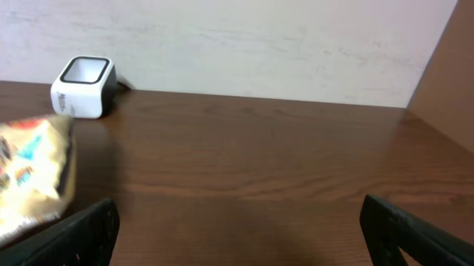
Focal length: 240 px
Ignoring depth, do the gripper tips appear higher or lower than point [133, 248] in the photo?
The gripper tips are higher in the photo.
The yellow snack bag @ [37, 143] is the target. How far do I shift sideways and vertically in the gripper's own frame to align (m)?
The in-plane displacement from the gripper axis to the yellow snack bag @ [37, 143] amounts to 0.184m left and 0.031m down.
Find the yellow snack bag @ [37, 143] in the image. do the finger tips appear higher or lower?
The finger tips are lower in the image.
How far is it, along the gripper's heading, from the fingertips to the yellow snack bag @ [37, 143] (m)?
The gripper's remaining advance to be level with the yellow snack bag is 0.124m.
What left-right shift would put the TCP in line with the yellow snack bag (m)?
The side offset from the fingertips to the yellow snack bag works out to 0.184m left.
